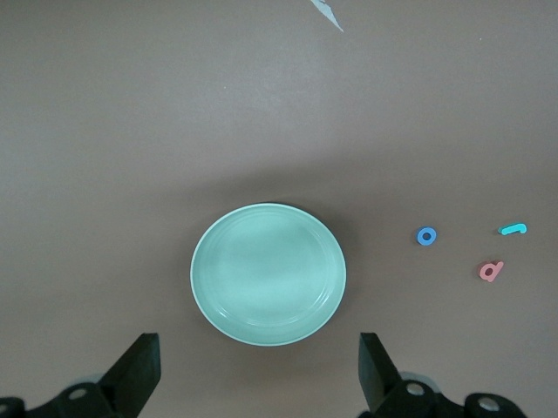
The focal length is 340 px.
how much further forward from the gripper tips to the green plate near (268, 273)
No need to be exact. 0.28m
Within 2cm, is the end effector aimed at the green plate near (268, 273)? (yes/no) no
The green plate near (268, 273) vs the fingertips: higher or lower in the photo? higher
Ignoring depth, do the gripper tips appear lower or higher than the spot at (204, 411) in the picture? higher
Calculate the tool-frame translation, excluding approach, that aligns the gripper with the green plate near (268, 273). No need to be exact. 0.01m left, then 0.04m down
